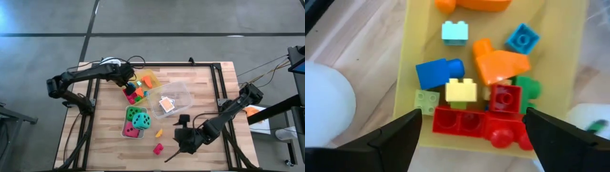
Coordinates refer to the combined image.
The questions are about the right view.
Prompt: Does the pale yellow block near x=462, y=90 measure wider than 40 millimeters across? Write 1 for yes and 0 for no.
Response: 0

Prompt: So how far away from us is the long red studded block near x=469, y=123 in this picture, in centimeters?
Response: 19.8

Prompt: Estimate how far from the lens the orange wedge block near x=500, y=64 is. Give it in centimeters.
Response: 19.5

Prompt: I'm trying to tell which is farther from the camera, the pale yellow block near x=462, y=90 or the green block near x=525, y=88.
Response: green block

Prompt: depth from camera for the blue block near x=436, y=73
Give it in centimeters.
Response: 19.6

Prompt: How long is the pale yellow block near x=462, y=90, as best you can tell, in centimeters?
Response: 3.4

